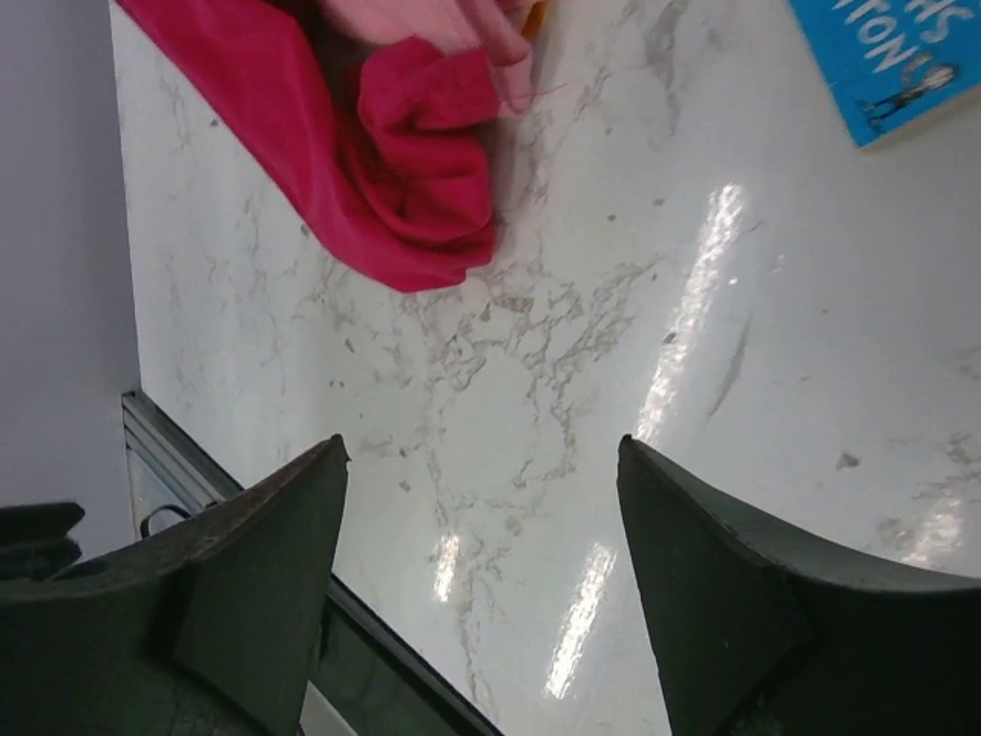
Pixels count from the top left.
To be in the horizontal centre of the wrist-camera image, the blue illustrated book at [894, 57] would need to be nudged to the left.
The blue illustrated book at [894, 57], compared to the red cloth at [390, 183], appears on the right side in the image.
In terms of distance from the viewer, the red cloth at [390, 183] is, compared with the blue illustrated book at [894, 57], farther.
